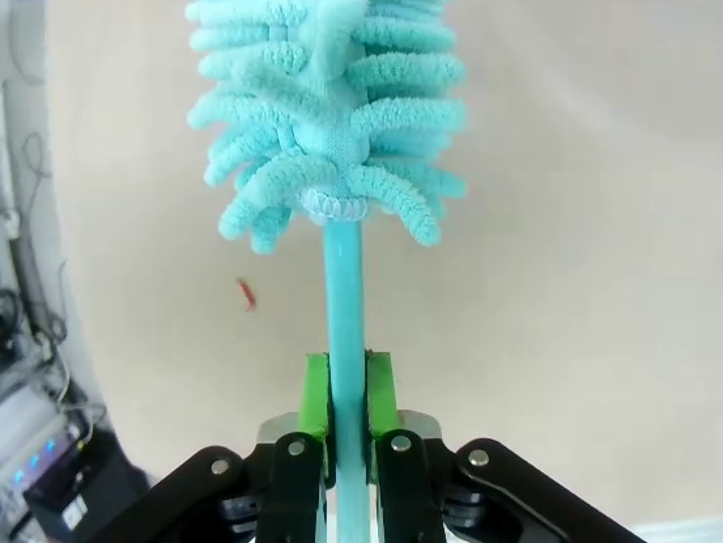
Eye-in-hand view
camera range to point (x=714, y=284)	24.0 cm
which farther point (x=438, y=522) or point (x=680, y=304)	Point (x=680, y=304)
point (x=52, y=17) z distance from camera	26.5 cm
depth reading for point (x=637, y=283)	25.2 cm
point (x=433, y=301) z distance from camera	28.3 cm
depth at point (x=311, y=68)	9.2 cm
